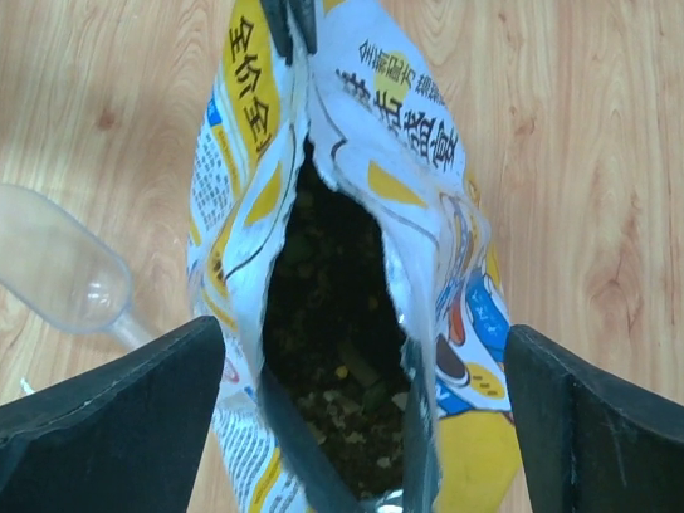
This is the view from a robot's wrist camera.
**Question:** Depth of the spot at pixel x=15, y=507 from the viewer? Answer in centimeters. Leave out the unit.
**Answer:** 7.0

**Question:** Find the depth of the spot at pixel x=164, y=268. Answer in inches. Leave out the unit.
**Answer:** 16.2

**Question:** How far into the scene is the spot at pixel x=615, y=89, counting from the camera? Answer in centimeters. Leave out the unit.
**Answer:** 50.3

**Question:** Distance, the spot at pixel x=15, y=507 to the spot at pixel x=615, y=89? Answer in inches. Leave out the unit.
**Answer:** 22.2

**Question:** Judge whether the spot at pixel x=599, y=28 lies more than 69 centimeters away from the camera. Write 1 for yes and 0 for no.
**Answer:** 0

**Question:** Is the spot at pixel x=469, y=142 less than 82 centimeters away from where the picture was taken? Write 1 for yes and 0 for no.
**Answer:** 1

